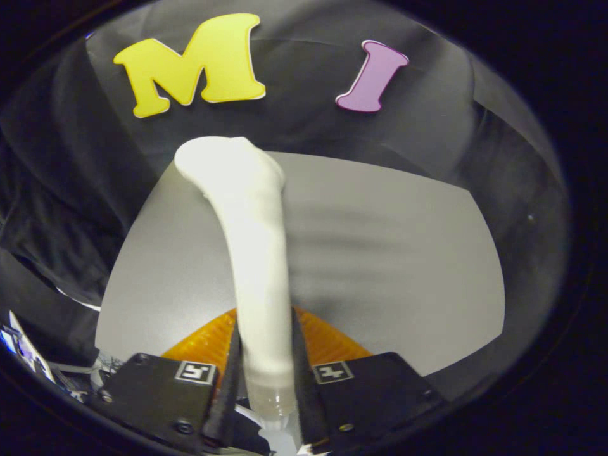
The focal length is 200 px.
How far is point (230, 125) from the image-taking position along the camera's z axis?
47.8cm

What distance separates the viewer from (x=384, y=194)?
0.230 meters

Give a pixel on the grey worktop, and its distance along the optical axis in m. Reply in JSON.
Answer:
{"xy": [397, 253], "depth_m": 0.185}

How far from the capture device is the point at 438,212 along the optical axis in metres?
0.223

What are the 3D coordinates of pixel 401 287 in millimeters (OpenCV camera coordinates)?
(92, 61, 164)

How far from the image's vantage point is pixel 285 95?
433 millimetres

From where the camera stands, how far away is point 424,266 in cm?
17.8

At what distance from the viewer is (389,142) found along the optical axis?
61.7 cm

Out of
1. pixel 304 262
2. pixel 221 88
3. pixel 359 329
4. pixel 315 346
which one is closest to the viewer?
pixel 315 346

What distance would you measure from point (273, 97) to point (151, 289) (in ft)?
1.808

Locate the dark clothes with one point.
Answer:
(49, 209)

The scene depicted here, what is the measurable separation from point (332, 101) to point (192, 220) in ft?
1.756

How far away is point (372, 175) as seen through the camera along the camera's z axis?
24.9 cm

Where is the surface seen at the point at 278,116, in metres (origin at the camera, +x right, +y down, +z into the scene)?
(-0.058, -0.365, 0.495)

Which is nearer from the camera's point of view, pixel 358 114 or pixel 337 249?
pixel 337 249

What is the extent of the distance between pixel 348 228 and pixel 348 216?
0.051 feet

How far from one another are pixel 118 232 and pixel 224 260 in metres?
0.158

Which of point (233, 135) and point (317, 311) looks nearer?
point (317, 311)

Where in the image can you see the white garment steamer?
[251, 253]

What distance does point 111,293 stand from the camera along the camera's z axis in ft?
0.422
